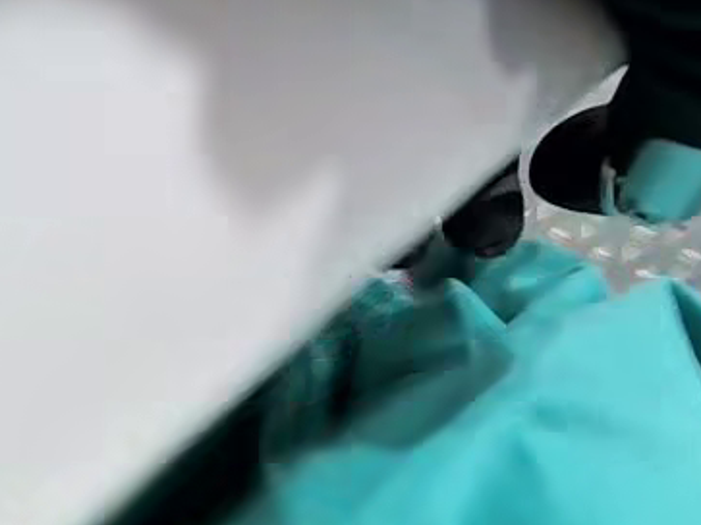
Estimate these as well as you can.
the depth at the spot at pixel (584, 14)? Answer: Around 7.2 centimeters
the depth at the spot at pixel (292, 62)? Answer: Around 6.4 centimeters
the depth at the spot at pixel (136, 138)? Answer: Around 6.1 centimeters
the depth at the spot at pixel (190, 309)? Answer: Around 6.5 centimeters
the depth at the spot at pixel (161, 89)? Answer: Around 6.1 centimeters
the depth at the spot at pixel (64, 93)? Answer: Around 5.8 centimeters
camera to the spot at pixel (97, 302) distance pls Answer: Around 6.1 centimeters
